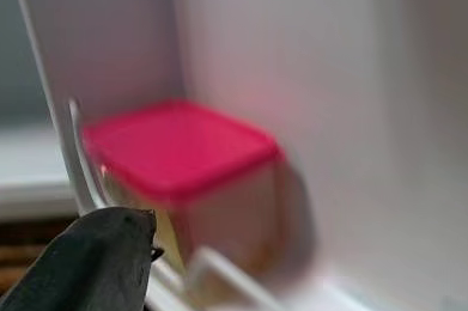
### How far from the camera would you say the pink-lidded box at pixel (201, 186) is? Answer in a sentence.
The estimated depth of the pink-lidded box at pixel (201, 186) from the camera is 7.7 inches.

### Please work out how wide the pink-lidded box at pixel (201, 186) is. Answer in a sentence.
A grasp on the pink-lidded box at pixel (201, 186) requires a jaw opening of about 3.3 inches.

